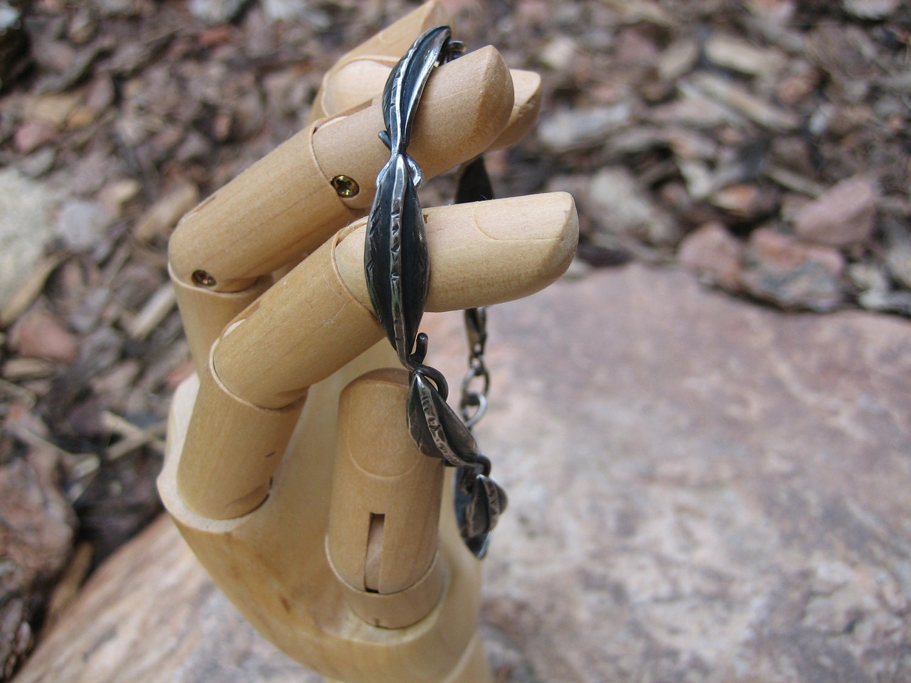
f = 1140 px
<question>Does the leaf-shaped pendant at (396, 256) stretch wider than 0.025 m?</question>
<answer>no</answer>
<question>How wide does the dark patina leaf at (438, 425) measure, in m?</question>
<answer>0.009</answer>
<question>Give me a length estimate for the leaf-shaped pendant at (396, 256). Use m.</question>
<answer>0.037</answer>
